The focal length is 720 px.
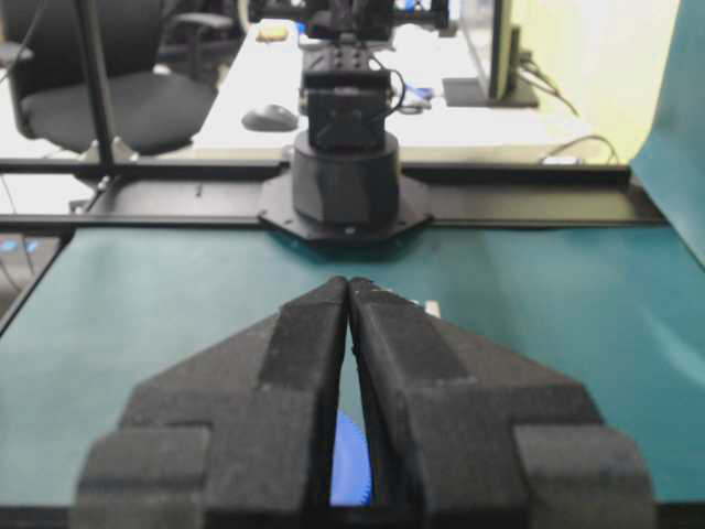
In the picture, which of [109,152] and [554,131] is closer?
[109,152]

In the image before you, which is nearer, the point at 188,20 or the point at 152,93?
the point at 152,93

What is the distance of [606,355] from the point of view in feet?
1.73

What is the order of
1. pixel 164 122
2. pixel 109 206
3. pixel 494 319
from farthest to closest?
pixel 164 122 → pixel 109 206 → pixel 494 319

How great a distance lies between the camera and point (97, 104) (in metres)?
0.72

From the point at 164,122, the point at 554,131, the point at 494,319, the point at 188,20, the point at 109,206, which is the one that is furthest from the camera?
the point at 188,20

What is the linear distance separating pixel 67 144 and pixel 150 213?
1.05 m

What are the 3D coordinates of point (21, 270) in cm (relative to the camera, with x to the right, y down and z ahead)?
(-28.5, -0.4, 62.3)

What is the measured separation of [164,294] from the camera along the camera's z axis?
59.8 centimetres

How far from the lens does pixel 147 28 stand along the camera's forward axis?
191.6cm

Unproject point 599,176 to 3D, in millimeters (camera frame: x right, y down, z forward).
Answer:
(274, -107, 780)

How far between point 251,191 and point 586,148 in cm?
47.6

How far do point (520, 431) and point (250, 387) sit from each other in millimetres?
35

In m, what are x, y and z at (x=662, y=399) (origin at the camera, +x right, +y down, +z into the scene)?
(0.215, 0.085, 0.489)

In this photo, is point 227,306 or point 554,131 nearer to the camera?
point 227,306

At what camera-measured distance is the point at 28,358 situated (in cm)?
52.5

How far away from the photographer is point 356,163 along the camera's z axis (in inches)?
23.92

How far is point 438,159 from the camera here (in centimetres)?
90.3

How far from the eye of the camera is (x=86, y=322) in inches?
22.24

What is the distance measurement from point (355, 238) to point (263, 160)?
8.02 inches

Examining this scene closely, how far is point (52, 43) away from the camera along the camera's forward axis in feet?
5.85

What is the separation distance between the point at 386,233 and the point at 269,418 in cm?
57.1

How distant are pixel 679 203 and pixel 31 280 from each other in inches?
22.81
